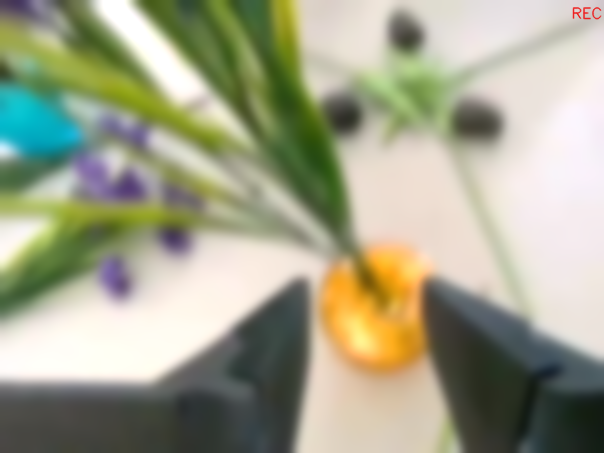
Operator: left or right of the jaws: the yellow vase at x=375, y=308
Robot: For alignment with the yellow vase at x=375, y=308, the direction of travel is right.
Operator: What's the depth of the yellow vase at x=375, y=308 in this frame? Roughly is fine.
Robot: The camera sees the yellow vase at x=375, y=308 at a depth of 21cm.
